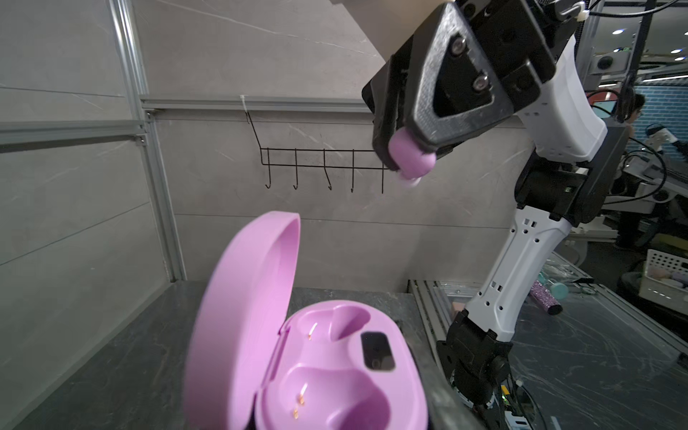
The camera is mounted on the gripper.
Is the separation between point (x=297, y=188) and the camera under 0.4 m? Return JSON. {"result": false}
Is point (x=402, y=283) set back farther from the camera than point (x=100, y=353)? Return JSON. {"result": true}
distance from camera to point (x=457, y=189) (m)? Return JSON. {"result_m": 0.656}
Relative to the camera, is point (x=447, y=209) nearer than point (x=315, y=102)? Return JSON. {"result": false}
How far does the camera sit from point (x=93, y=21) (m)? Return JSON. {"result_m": 0.508}
